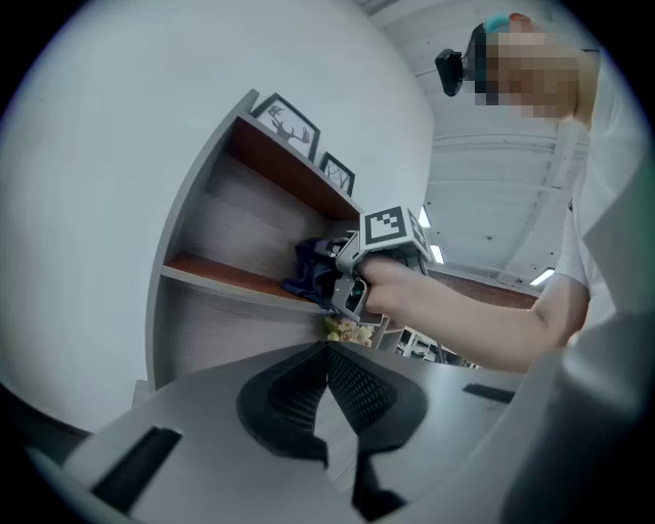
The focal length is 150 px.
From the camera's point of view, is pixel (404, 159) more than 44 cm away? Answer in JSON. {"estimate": true}
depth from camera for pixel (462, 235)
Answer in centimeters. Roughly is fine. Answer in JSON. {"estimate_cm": 253}
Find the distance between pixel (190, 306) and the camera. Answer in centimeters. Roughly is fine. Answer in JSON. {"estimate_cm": 25}
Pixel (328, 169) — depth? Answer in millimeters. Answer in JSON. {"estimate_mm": 372}
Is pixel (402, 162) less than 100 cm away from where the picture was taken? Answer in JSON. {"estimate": true}
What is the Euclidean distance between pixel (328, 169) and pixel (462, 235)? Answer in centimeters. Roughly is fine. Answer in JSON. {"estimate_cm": 350}
